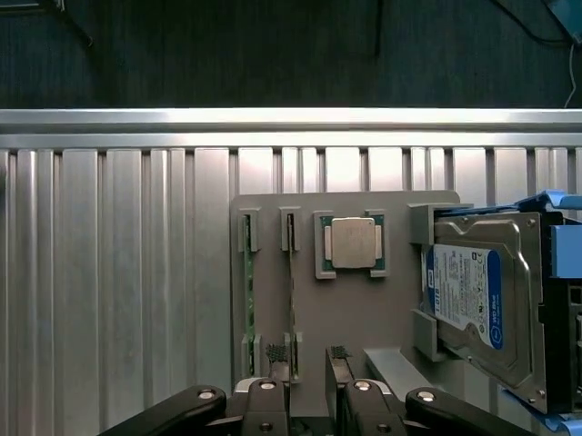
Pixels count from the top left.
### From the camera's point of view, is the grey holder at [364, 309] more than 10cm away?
Yep

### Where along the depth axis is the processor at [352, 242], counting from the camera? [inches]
12.0in

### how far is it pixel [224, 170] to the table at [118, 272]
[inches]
5.2in

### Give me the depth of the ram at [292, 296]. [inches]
12.0in

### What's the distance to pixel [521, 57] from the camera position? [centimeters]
122.8cm

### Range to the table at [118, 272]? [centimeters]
32.1cm

